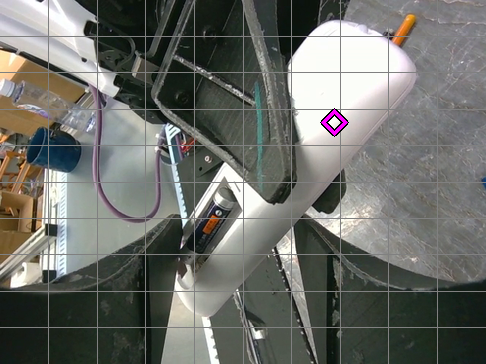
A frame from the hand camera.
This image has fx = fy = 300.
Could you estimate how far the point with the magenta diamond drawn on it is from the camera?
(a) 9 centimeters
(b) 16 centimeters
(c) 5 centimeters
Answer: (a)
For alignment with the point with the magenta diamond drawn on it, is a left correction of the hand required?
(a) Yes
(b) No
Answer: (b)
